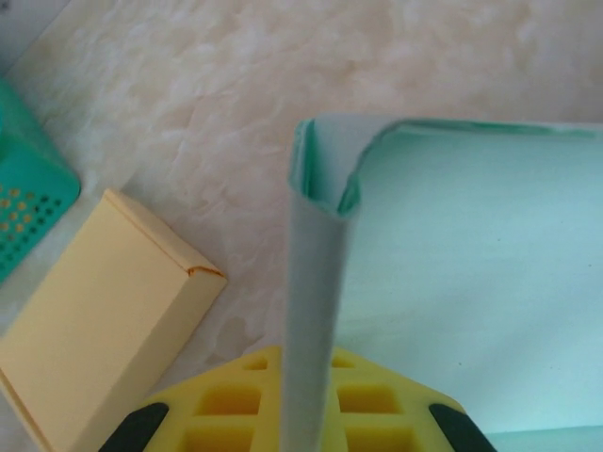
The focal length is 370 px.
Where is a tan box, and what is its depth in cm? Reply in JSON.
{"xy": [128, 291], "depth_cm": 23.7}
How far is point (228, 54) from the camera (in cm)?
32.0
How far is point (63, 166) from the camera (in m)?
0.320
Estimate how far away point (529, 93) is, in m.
0.231
